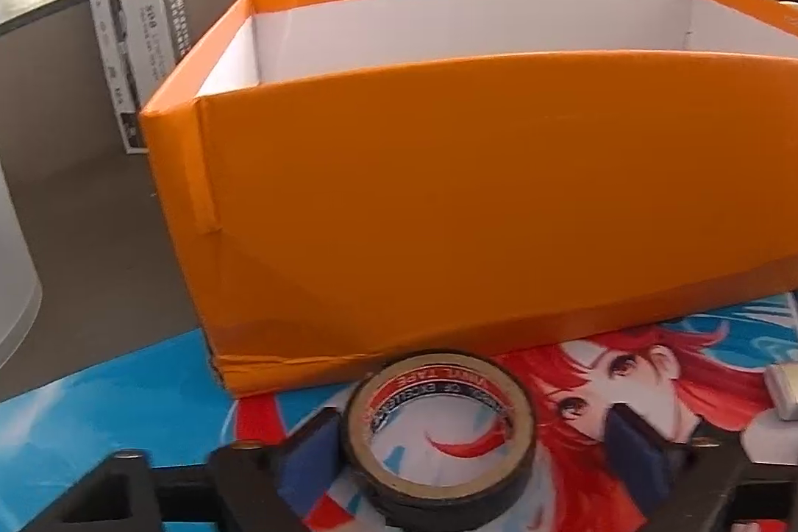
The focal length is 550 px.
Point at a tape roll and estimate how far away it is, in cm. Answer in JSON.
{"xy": [422, 509], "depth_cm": 13.1}
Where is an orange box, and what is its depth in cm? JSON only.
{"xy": [462, 157], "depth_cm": 13.4}
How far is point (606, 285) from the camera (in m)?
0.174
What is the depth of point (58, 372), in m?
0.179
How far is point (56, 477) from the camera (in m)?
0.140
